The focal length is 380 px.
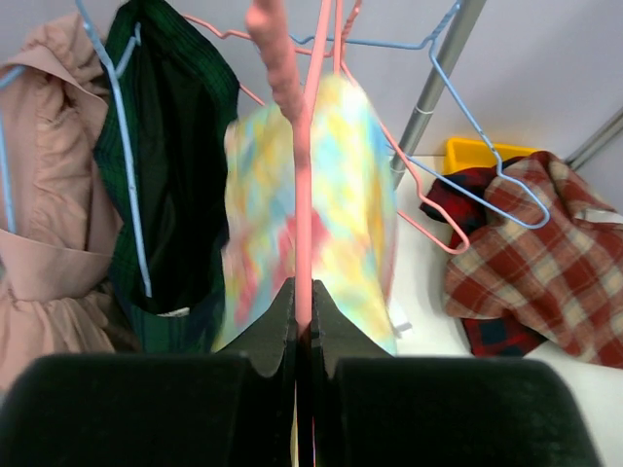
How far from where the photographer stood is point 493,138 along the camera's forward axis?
0.859 meters

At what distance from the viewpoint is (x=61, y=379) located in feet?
0.107

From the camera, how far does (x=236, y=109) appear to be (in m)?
0.421

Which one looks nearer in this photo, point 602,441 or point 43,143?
point 43,143

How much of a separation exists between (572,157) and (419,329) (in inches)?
25.75

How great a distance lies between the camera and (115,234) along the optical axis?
35.7 centimetres

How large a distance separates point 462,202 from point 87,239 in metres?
0.619

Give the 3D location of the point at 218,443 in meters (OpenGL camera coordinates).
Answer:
(-0.008, -0.017, -0.030)

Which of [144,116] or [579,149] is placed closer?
[144,116]

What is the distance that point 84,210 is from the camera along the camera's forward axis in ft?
1.066

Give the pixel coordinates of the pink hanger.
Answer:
[306, 186]

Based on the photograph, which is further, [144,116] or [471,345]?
[471,345]

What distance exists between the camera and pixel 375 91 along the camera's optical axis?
27.58 inches

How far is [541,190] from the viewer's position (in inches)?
26.26

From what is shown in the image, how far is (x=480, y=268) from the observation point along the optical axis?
650 millimetres

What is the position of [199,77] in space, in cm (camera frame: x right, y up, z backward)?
(-13.2, 18.6, -43.8)

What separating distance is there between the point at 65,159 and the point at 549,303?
0.682 meters

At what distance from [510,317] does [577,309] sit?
107mm
